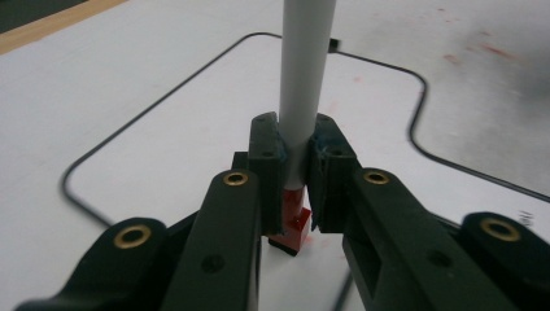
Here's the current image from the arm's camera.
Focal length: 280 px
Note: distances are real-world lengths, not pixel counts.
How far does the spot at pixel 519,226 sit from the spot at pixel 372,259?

3.3 centimetres

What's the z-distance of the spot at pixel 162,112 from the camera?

18.9 centimetres

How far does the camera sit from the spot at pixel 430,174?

15.3 centimetres

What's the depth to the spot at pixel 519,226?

6.2 centimetres

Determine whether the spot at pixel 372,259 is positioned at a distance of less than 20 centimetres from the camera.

yes

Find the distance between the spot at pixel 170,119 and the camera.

18.4 centimetres

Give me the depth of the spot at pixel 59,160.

16.7 centimetres

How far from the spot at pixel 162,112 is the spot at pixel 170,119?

1.1 centimetres

